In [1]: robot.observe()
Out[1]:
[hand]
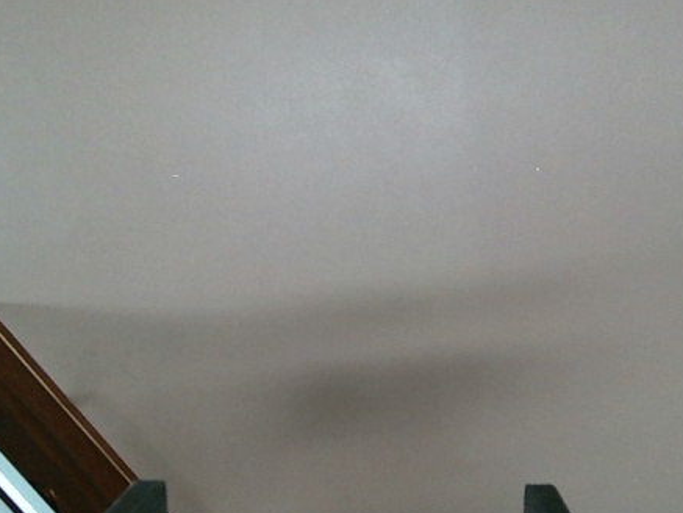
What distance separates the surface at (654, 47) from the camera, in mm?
534
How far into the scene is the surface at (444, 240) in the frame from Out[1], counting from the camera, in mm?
574
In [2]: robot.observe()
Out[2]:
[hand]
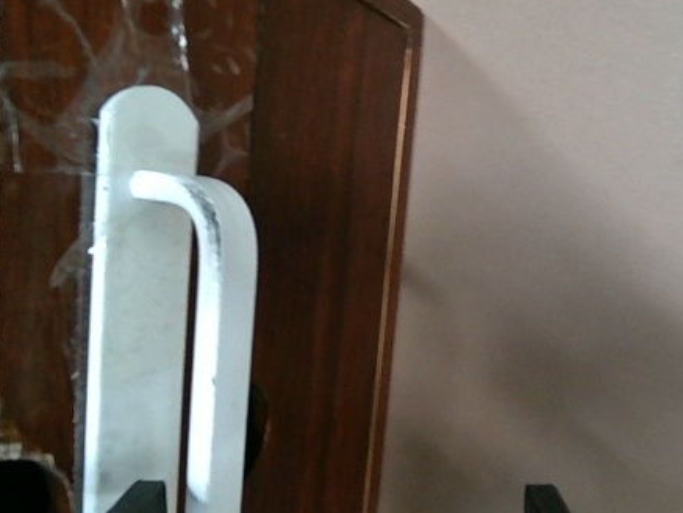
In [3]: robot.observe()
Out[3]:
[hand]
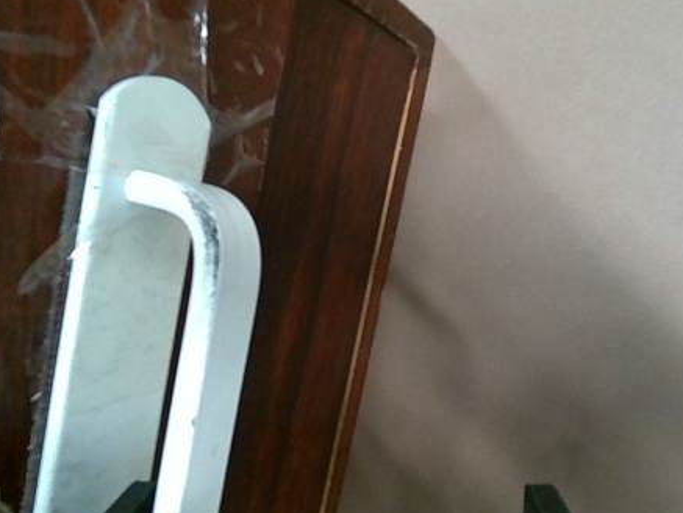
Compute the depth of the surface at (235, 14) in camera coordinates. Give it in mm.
167
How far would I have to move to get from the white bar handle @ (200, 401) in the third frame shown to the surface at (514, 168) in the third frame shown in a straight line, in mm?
180
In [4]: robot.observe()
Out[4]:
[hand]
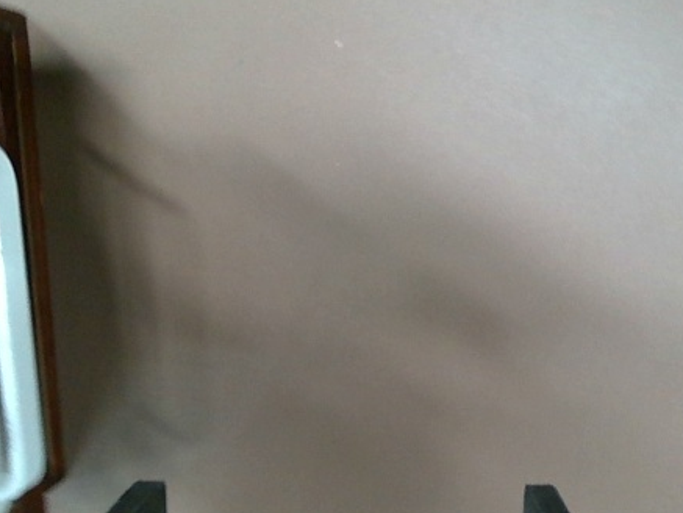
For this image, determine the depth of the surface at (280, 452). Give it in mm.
438
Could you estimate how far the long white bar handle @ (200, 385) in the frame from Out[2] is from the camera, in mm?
142
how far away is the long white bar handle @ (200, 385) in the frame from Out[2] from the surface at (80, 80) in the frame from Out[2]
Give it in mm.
73
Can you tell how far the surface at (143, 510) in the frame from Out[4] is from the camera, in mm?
134
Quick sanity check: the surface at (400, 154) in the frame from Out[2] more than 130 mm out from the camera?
Yes.
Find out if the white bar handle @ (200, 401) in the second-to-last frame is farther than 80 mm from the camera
Yes.
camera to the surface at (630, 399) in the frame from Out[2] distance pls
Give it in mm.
255
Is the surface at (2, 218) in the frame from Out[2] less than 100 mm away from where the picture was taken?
No.
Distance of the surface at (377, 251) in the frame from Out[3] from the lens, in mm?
267
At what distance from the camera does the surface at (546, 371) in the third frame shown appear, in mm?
251
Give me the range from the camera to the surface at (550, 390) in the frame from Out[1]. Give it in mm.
587
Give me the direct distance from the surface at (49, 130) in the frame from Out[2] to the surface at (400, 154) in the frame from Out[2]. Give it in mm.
167
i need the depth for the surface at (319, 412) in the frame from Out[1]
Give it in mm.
614
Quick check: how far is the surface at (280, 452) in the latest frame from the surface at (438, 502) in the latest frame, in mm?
117
